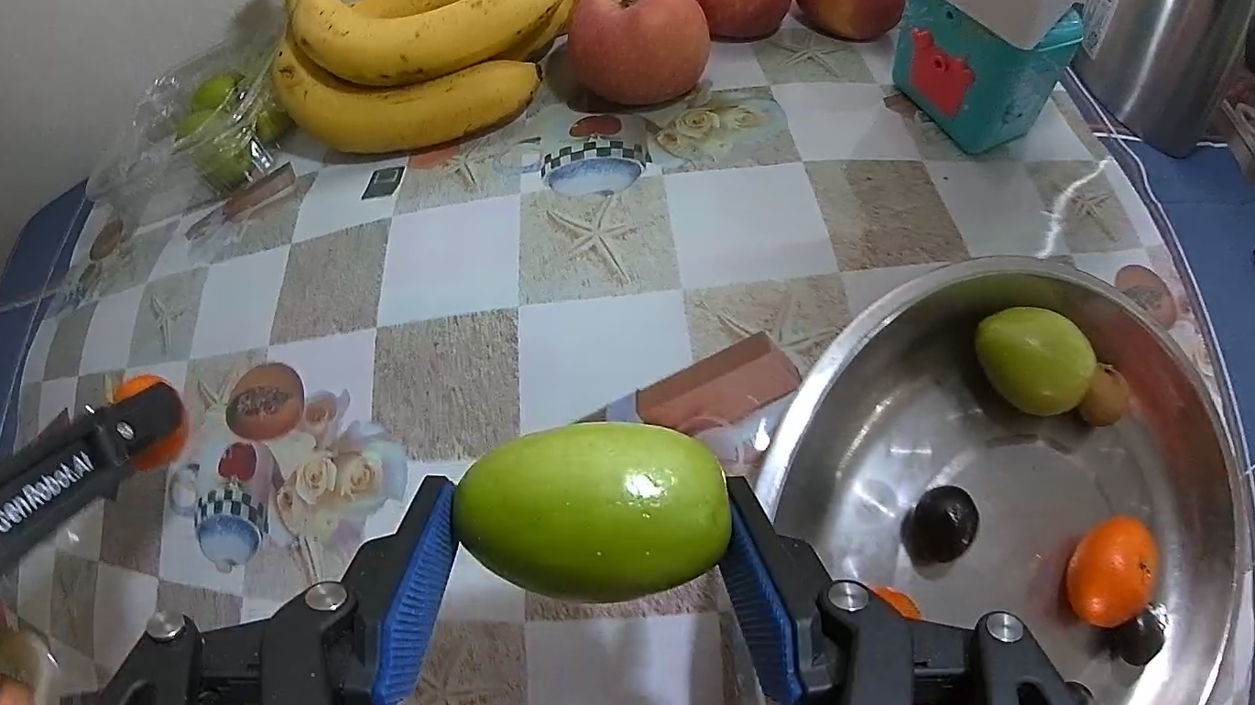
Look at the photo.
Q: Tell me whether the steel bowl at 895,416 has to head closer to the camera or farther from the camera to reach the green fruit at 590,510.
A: closer
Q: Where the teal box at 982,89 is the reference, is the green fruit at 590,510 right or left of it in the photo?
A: left
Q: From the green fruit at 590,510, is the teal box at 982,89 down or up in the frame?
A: up
